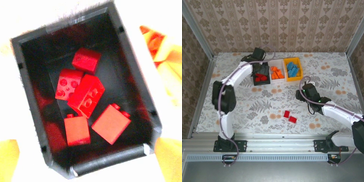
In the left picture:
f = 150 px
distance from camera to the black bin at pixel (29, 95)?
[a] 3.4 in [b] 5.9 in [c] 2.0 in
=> b
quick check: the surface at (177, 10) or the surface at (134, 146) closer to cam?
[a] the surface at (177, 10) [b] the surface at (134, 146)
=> b
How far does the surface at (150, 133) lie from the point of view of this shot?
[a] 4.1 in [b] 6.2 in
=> b
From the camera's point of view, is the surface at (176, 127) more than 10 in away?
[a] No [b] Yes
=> a
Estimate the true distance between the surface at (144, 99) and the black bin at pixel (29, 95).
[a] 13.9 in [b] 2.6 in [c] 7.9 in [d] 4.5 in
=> d
